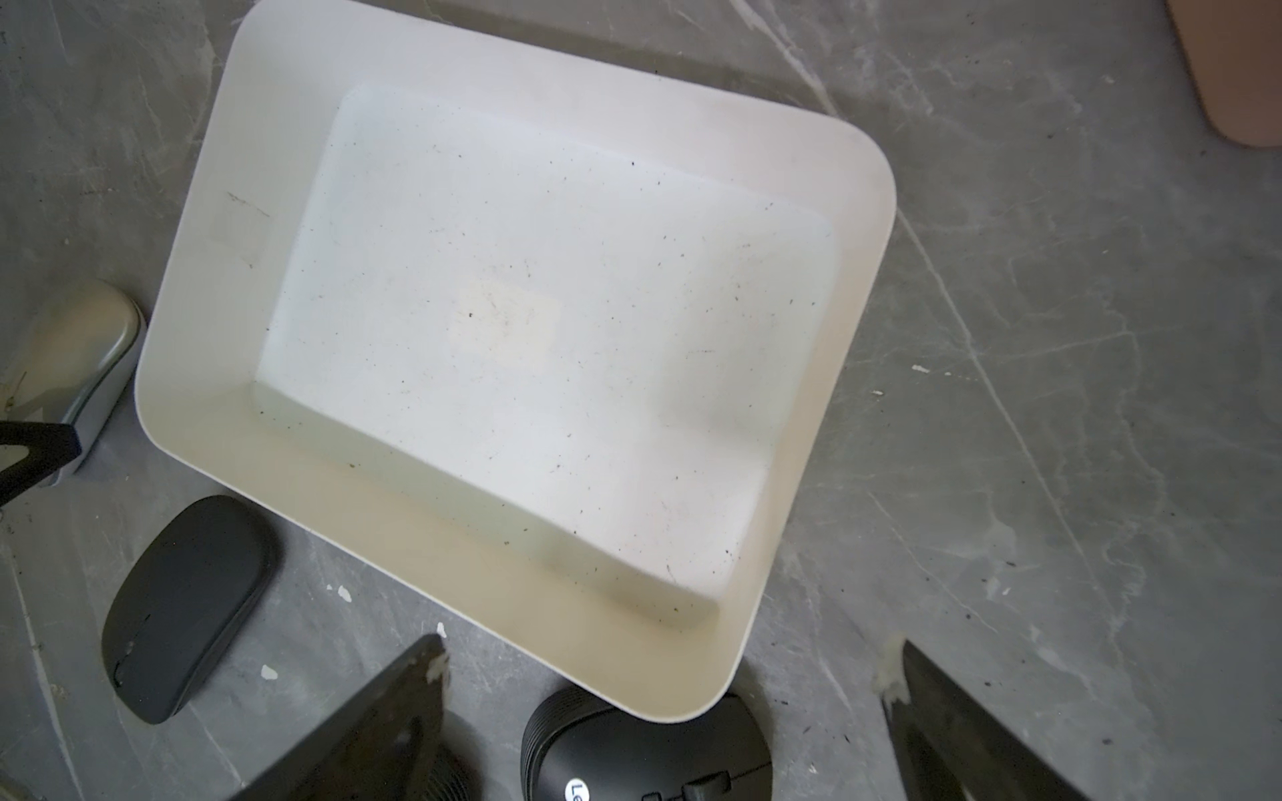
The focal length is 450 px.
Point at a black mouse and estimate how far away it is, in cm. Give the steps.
Position in the image: (594, 752)
Edges: (522, 743), (766, 743)
Span in the image = 766 - 522 = 244 px
Real span ≈ 9.4 cm
Depth = focal length × real span / span in the image = 450 × 9.4 / 244 = 17.3 cm
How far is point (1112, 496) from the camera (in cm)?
15.8
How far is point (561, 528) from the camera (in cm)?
19.8
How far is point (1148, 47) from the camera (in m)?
0.160
